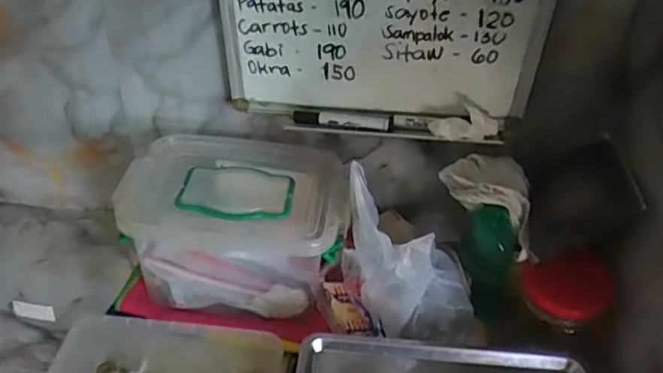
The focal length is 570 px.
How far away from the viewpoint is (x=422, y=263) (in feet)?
1.98

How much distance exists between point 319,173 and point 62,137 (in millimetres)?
429

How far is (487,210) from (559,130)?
0.647 ft

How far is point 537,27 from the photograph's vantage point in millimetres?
688

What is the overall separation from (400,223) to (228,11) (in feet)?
1.33

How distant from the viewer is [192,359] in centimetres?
74.2

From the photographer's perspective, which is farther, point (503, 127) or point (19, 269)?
point (19, 269)

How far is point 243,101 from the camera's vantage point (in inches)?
31.58

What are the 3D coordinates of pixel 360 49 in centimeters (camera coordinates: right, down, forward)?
(3.7, -17.7, 73.2)

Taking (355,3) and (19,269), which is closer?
(355,3)

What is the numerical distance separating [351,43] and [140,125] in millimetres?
364

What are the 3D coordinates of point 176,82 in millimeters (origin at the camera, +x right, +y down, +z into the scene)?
(-225, -151, 821)

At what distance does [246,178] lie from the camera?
0.78 metres

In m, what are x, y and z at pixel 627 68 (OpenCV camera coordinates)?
(0.368, -0.147, 0.705)

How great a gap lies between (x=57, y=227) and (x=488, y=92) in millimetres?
791

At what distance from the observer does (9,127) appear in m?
0.90

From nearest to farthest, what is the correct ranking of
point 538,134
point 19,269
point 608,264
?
point 608,264 < point 538,134 < point 19,269

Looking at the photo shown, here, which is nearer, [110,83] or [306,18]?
[306,18]

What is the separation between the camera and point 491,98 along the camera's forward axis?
2.506 feet

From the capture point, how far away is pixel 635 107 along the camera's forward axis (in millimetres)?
698

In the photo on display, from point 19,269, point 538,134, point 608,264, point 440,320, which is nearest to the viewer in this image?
point 608,264

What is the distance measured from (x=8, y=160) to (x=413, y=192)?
0.68 metres

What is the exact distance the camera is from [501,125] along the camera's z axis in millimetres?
783
